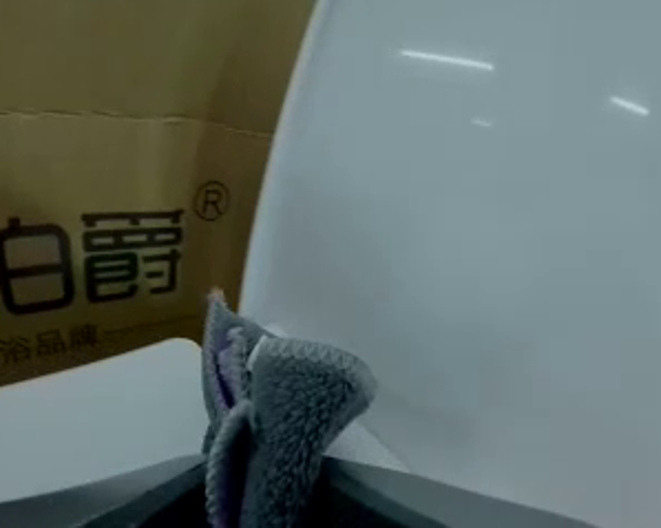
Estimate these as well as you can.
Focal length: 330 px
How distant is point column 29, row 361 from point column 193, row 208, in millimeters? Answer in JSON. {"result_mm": 182}
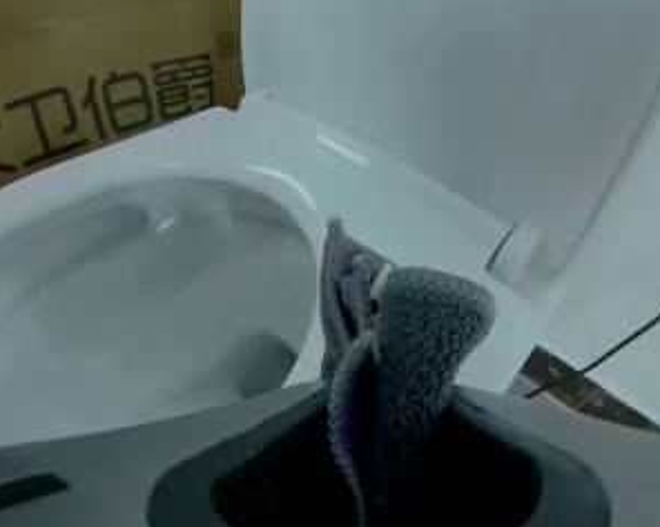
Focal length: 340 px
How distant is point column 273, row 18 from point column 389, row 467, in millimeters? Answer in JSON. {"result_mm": 332}
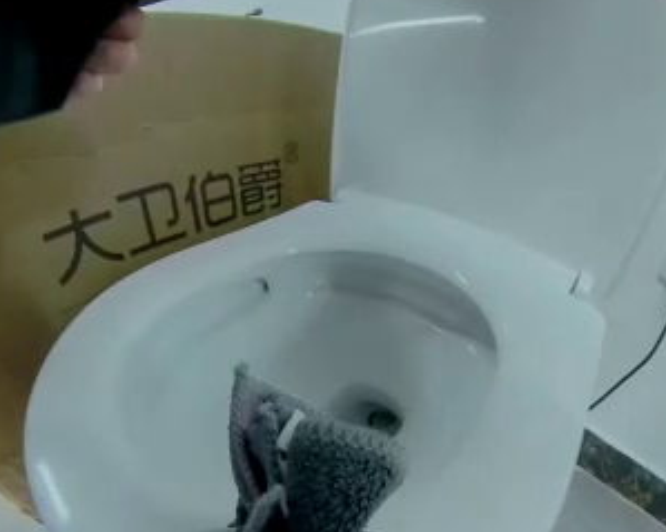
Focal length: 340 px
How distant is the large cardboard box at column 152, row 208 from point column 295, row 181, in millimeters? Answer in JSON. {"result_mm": 227}
